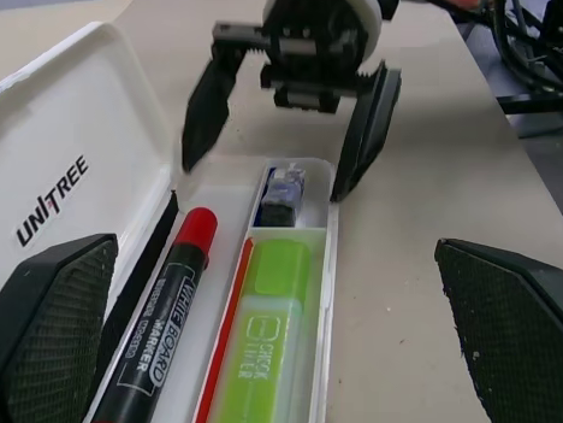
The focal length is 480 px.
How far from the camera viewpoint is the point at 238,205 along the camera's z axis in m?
0.275

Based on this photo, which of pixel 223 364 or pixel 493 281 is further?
pixel 223 364

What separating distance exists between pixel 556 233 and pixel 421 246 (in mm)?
65

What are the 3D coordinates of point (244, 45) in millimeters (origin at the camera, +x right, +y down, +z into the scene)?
(-20, -88, 251)

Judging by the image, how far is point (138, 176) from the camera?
23.1cm

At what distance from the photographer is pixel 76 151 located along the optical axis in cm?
18.8

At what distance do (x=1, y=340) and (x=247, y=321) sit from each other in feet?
0.424

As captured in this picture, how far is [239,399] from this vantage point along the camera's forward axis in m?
0.158

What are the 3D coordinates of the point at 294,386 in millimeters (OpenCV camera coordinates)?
(4, 63, 171)

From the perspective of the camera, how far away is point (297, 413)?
16.5 centimetres

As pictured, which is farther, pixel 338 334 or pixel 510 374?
pixel 338 334

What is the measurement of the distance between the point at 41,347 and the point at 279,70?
0.726ft

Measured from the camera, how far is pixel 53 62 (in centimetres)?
17.5

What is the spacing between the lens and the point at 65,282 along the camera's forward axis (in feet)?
0.240

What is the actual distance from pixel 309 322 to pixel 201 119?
12.4 cm

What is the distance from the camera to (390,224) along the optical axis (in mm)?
255

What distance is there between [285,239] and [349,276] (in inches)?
1.45

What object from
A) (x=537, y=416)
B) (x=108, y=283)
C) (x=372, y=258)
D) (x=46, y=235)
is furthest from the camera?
(x=372, y=258)

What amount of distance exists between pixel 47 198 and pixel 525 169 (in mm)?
253

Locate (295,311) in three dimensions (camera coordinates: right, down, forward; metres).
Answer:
(0.005, 0.039, 0.186)

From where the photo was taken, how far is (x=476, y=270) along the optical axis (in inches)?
3.52

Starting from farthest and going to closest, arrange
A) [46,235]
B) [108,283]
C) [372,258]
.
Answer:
[372,258] > [46,235] > [108,283]

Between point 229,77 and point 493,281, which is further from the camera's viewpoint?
point 229,77
